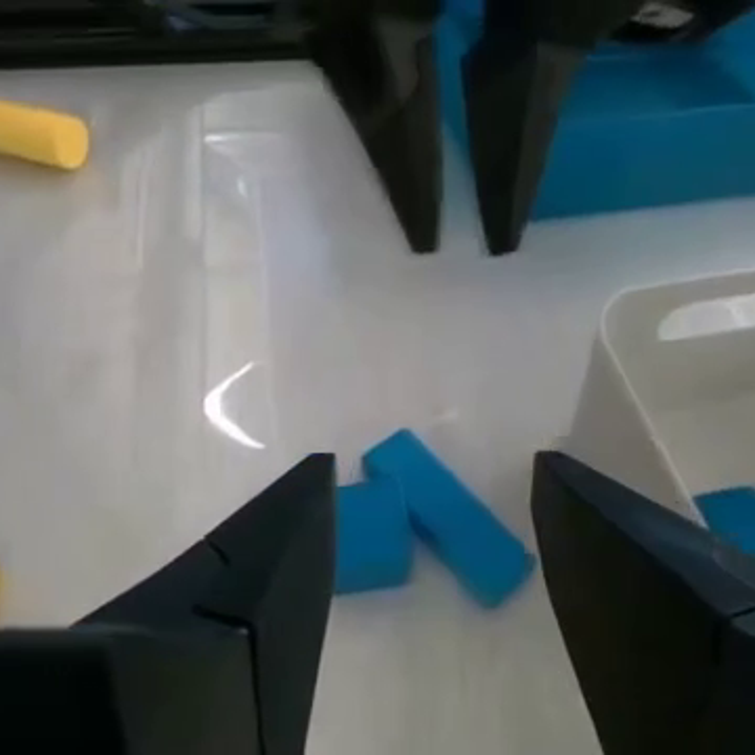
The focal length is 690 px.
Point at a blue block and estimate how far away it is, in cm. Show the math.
Pixel: (470, 542)
Opposite edges: (375, 447), (516, 588)
Span in the image = √((516 − 375)² + (588 − 447)²) = 199 px
Real span ≈ 7.4 cm
Depth = focal length × real span ÷ span in the image = 690 × 7.4 ÷ 199 = 25.7 cm
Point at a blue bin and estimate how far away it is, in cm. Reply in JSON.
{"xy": [732, 116], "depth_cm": 34.8}
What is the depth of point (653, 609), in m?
0.072
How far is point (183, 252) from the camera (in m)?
0.358
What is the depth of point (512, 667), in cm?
23.6
